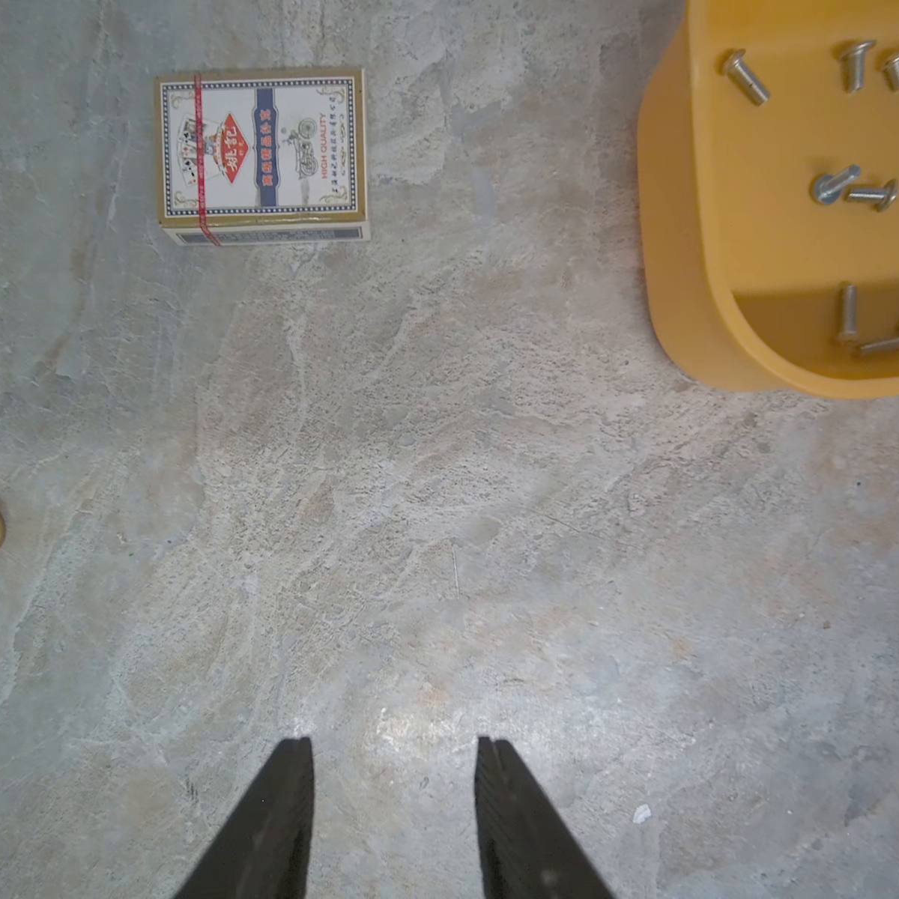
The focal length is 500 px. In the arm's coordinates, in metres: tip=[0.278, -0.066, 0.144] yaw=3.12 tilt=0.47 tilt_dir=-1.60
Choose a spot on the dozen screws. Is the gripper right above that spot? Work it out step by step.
Dozen screws: pixel (868, 195)
Spot straight below the gripper: (397, 590)
Gap right in the picture ≈ 0.202 m
Gap up in the picture ≈ 0.160 m
Picture right, in the arm's axes = (cos(yaw), sin(yaw)) = (cos(3.12), sin(3.12)) = (-1.000, 0.022)
Picture up, in the arm's axes = (-sin(yaw), cos(yaw)) = (-0.022, -1.000)
Move = gap right × picture right + gap up × picture up = 0.202 × (-1.000, 0.022) + 0.160 × (-0.022, -1.000) = (-0.206, -0.156) m
Target = tip + move = (0.278, -0.066) + (-0.206, -0.156) = (0.072, -0.222) m
Distance to move = √((-0.206)² + (-0.156)²) = 0.258 m
Lined up (within 0.02 m)? 0.258 ≥ 0.02, so no
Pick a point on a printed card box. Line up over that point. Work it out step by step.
Printed card box: pixel (261, 150)
Spot straight below the gripper: (397, 590)
Gap right in the picture ≈ -0.056 m
Gap up in the picture ≈ 0.174 m
Picture right, in the arm's axes = (cos(yaw), sin(yaw)) = (cos(3.12), sin(3.12)) = (-1.000, 0.022)
Picture up, in the arm's axes = (-sin(yaw), cos(yaw)) = (-0.022, -1.000)
Move = gap right × picture right + gap up × picture up = -0.056 × (-1.000, 0.022) + 0.174 × (-0.022, -1.000) = (0.052, -0.175) m
Target = tip + move = (0.278, -0.066) + (0.052, -0.175) = (0.330, -0.241) m
Distance to move = √(0.052² + (-0.175)²) = 0.183 m
Lined up to begin with (within 0.02 m)? 0.183 ≥ 0.02, so no
